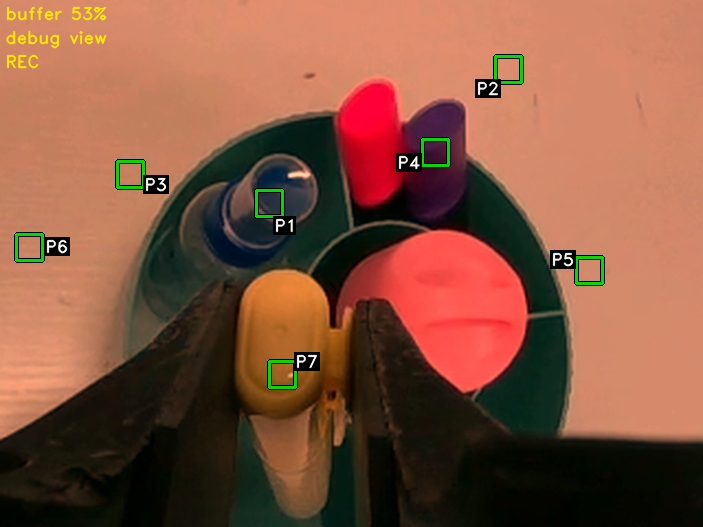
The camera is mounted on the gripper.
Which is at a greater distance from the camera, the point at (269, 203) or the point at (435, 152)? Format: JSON {"result": "point at (435, 152)"}
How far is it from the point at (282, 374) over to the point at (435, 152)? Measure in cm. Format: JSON {"result_cm": 14.7}
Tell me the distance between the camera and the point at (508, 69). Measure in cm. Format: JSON {"result_cm": 42.6}
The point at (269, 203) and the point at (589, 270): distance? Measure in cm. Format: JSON {"result_cm": 25.6}
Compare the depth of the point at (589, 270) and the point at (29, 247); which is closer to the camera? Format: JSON {"result": "point at (29, 247)"}
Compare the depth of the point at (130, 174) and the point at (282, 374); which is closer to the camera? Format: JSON {"result": "point at (282, 374)"}
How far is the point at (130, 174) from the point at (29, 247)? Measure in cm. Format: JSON {"result_cm": 4.9}
